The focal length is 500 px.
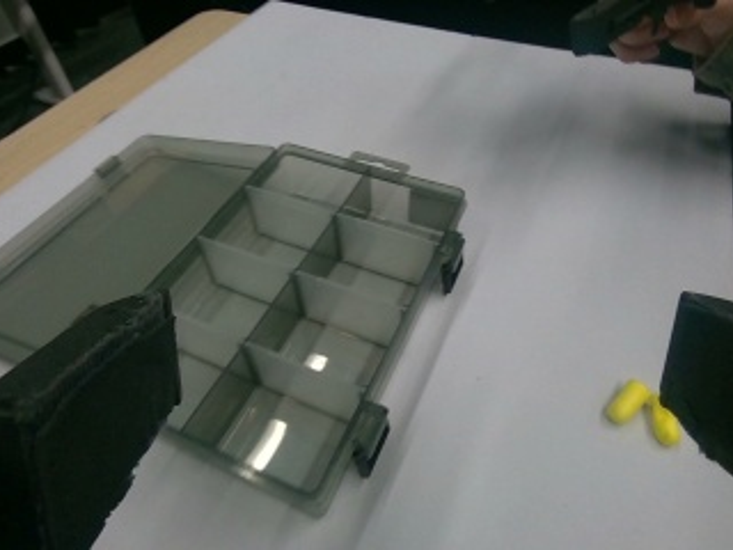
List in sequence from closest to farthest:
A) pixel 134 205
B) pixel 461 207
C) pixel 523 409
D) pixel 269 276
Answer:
pixel 523 409 → pixel 269 276 → pixel 461 207 → pixel 134 205

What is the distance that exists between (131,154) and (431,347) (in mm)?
284

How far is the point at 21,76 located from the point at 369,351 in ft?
7.17

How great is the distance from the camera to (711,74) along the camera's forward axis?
0.34 m

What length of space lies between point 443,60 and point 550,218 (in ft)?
0.76

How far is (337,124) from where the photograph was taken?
16.79 inches

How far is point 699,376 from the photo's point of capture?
0.253 ft

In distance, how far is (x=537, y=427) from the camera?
9.89 inches

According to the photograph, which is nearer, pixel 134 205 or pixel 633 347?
pixel 633 347

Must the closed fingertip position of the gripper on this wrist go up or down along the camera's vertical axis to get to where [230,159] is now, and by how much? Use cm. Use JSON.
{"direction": "up", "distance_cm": 9.2}

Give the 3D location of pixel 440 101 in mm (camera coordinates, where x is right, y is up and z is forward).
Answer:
(67, 155, 444)

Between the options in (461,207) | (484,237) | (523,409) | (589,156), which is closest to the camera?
(523,409)

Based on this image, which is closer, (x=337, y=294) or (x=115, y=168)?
(x=337, y=294)

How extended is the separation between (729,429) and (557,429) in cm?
19.1

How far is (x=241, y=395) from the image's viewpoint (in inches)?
9.95

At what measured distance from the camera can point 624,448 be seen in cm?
24.4

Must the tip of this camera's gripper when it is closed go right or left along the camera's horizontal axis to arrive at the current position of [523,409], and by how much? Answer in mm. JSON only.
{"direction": "right", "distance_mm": 70}

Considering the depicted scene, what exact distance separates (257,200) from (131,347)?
10.02 inches

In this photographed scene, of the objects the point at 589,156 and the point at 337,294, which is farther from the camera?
the point at 589,156

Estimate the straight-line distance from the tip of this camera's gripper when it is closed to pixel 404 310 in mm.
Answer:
135

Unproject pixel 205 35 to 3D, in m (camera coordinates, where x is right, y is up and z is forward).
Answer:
(-0.188, 0.279, 0.581)

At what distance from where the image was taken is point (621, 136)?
1.335 ft

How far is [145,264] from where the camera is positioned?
0.33 m

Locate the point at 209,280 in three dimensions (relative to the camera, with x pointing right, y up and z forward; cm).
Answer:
(-9.7, -0.4, 31.0)

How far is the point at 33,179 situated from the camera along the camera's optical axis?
39.0 centimetres

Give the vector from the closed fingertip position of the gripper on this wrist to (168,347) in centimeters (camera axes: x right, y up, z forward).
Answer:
(-4.4, -0.4, -3.3)

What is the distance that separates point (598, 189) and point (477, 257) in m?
0.12
